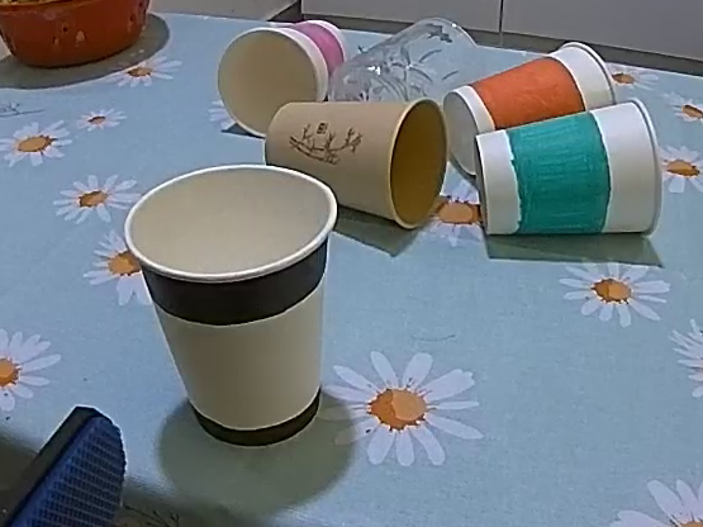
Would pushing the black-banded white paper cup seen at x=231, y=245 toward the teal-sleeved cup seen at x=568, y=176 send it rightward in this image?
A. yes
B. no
A
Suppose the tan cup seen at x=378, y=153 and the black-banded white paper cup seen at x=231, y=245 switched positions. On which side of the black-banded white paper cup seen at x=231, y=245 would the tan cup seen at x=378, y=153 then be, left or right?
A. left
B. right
A
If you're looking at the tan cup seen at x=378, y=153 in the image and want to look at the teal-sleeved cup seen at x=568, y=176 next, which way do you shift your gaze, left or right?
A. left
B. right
B
